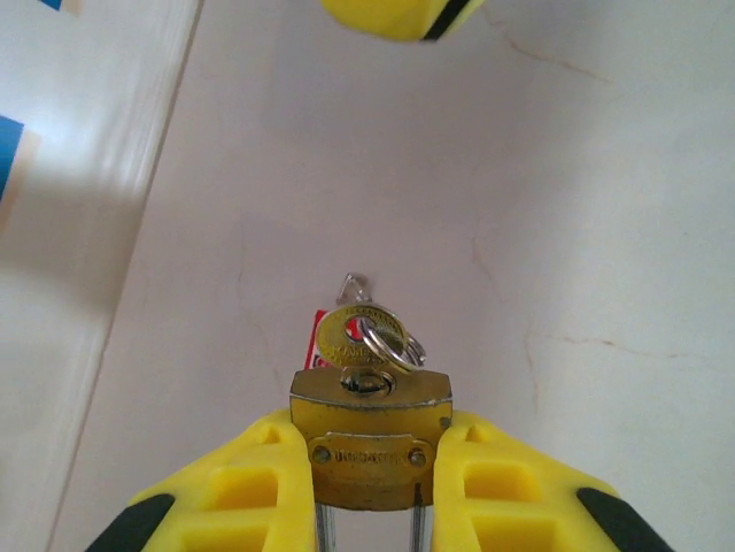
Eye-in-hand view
Q1. How far does the surface at (102,300) lie from the point of view of this shot (cm)? A rough figure will do.
A1. 52 centimeters.

Q2. Tell me the distance from the camera to the surface at (426,31). Answer in cm. A rough figure will do.
A2. 6 centimeters.

Q3. Checking: how far is the surface at (105,120) from my camera right now (cm)? A rough figure will do.
A3. 50 centimeters.

Q4. Of the surface at (70,150) and the surface at (598,312), which has the smaller depth?
A4. The surface at (598,312).

